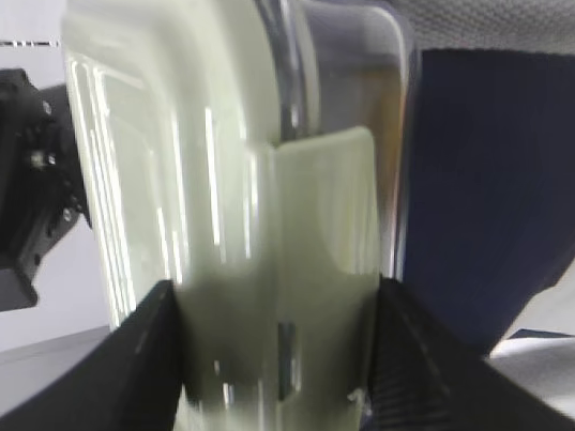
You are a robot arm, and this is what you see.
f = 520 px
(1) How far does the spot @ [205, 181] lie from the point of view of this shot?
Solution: Approx. 8.5 cm.
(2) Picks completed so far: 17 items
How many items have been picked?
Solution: 17 items have been picked so far.
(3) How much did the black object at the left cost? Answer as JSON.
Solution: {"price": null, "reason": "can't tell from the photo"}
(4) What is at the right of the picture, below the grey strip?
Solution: It is a dark navy blue area with a plain surface.
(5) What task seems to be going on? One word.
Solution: Grasping
